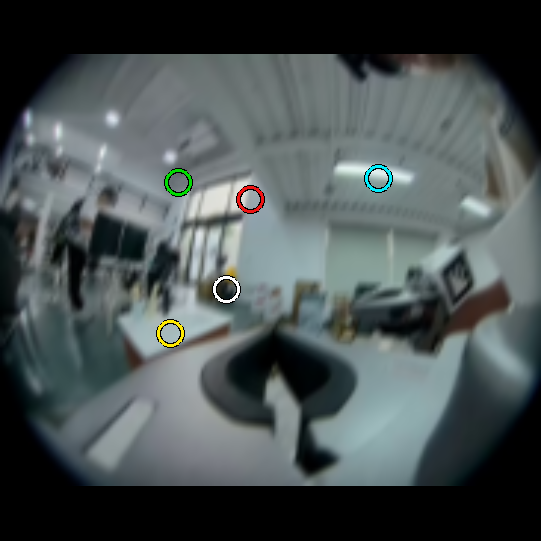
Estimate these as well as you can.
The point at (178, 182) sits 15.2 feet from the camera.
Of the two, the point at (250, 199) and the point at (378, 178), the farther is the point at (250, 199).
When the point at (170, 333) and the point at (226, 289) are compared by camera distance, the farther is the point at (226, 289).
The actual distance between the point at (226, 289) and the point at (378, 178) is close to 13.3 feet.
